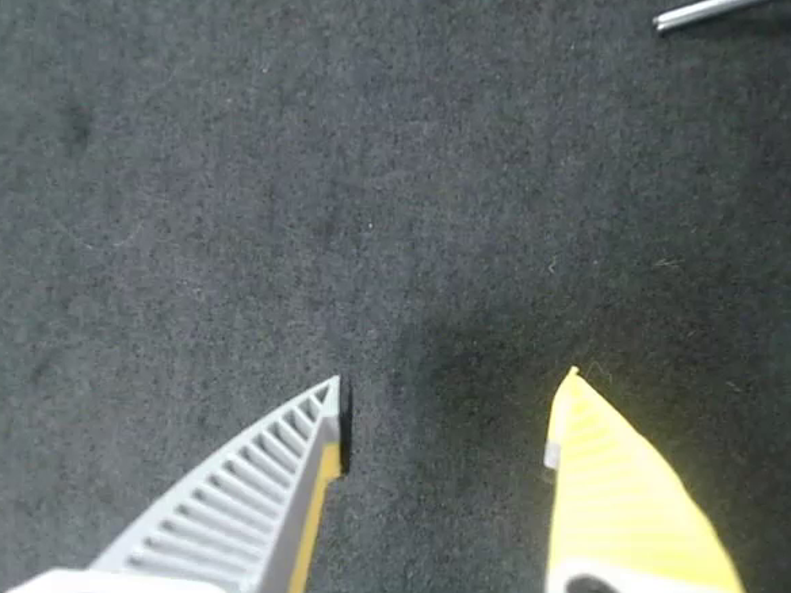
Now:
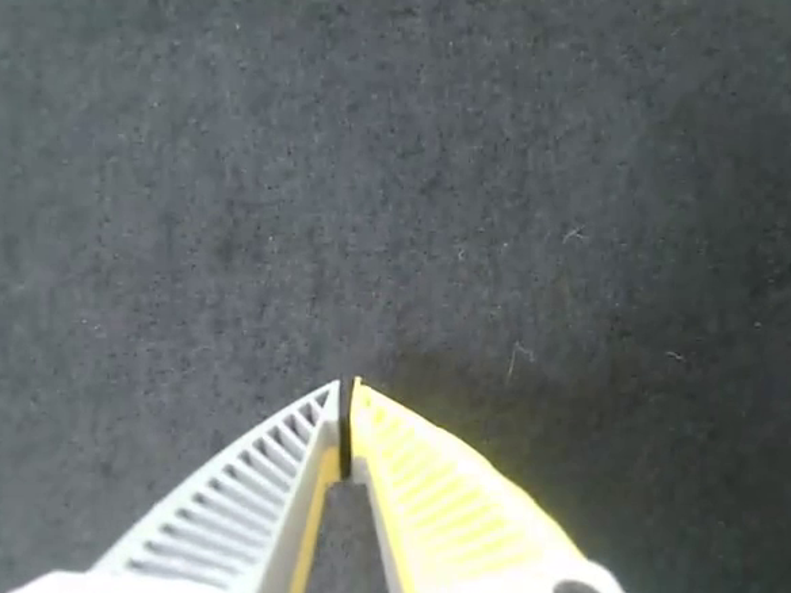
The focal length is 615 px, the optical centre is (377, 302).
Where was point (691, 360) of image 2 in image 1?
[747, 392]
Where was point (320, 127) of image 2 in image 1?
[430, 119]
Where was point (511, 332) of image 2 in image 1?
[588, 345]
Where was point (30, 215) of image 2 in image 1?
[132, 170]
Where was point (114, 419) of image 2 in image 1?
[209, 377]
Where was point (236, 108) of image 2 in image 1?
[347, 87]
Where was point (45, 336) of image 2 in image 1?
[145, 292]
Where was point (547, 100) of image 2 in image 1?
[659, 122]
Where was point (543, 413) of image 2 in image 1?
hidden
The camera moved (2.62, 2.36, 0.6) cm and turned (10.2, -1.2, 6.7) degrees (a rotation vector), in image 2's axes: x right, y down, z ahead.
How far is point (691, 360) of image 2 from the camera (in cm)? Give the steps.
Same point in image 1: (747, 392)
Lens distortion: small
Corrected for the turn = (747, 392) rotated by (-10.2, 1.2, -6.7) degrees = (794, 462)
Disparity in x = 794 − 691 = 103 px
Pixels from centre = 794 − 377 = 417 px
Depth = (focal length × move right − pixels from centre × move ahead) ÷ disparity = (615 × 2.62 − 417 × 0.6) ÷ 103 = (1611.3 − 250.2) ÷ 103 = 1361.1 ÷ 103 = 13.2 cm
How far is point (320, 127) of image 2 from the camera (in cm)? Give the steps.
Same point in image 1: (430, 119)
Lens distortion: small
Corrected for the turn = (430, 119) rotated by (-10.2, 1.2, -6.7) degrees = (426, 227)
Disparity in x = 426 − 320 = 106 px
Pixels from centre = 426 − 377 = 49 px
Depth = (focal length × move right − pixels from centre × move ahead) ÷ disparity = (615 × 2.62 − 49 × 0.6) ÷ 106 = (1611.3 − 29.4) ÷ 106 = 1581.9 ÷ 106 = 14.9 cm
